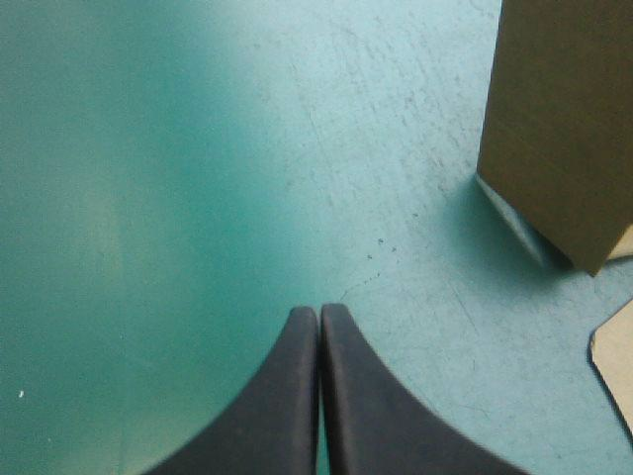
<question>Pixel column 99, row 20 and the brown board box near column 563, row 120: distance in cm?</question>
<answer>39.0</answer>
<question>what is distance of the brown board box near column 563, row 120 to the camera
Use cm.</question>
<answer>22.3</answer>
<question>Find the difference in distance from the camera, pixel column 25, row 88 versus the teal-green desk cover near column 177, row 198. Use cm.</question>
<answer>5.8</answer>
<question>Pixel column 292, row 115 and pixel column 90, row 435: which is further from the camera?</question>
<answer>pixel column 292, row 115</answer>
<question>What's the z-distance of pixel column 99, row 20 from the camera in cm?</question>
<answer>43.5</answer>
